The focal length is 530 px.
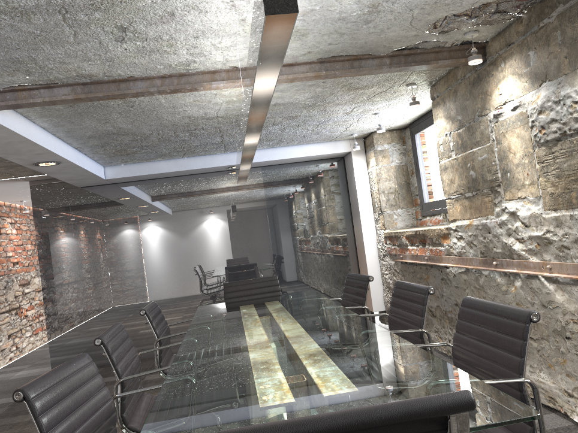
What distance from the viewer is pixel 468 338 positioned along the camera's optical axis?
1965 mm

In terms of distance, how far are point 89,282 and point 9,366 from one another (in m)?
1.34

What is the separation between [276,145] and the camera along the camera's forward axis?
5.74 meters

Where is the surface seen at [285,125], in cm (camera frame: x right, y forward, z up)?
(-3, 477, 82)

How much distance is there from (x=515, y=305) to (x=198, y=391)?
2.23m

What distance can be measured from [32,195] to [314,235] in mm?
3214

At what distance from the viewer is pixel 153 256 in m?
6.06

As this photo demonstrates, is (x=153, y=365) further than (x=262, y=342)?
Yes

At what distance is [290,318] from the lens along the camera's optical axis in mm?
2936

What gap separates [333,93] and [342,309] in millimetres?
1668

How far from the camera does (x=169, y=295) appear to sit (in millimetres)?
6061

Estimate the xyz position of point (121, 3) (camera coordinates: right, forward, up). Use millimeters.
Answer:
(-655, 2088, 835)

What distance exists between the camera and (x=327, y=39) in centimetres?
278

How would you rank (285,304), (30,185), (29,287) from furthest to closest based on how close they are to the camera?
1. (30,185)
2. (29,287)
3. (285,304)

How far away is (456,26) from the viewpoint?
286cm

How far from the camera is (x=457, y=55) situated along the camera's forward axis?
3222 mm

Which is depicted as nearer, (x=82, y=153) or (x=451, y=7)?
(x=451, y=7)

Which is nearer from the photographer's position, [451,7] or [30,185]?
[451,7]

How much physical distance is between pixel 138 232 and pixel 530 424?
5.12 meters

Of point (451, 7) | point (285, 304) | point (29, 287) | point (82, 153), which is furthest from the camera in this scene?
point (29, 287)

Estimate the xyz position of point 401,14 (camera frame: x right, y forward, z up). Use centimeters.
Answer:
(54, 256, 98)

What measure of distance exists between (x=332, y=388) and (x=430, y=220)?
13.0 ft

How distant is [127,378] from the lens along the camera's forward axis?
225 centimetres
